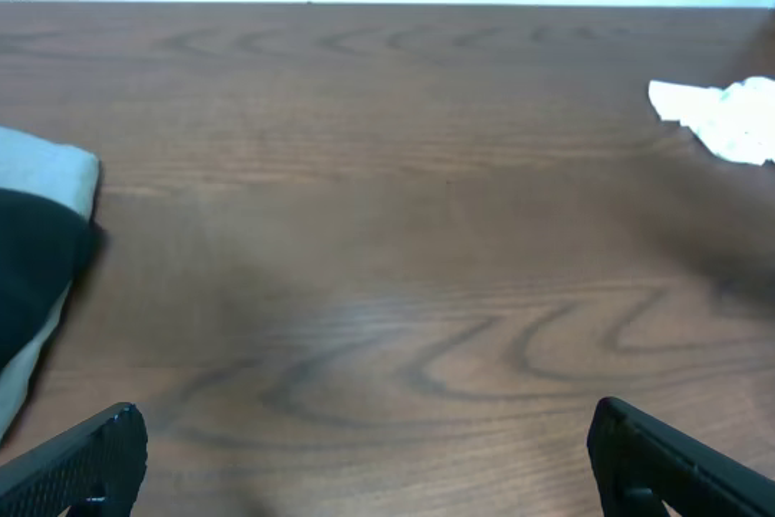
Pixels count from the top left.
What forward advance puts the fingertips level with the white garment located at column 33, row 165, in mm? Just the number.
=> 306
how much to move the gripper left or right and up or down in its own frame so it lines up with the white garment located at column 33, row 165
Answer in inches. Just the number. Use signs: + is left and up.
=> (10.6, -1.1)
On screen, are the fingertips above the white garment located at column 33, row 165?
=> no
